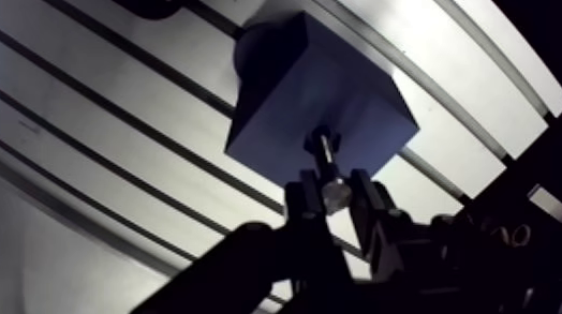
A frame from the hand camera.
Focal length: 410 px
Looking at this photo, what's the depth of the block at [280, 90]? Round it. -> 0.20 metres
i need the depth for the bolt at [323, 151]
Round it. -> 0.19 metres
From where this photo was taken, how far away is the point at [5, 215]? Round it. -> 0.34 metres
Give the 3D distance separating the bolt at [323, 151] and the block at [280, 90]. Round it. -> 0.04 metres
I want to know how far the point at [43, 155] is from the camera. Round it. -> 0.31 metres
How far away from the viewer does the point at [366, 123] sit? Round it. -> 0.21 metres
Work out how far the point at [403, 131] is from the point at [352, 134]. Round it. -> 0.03 metres
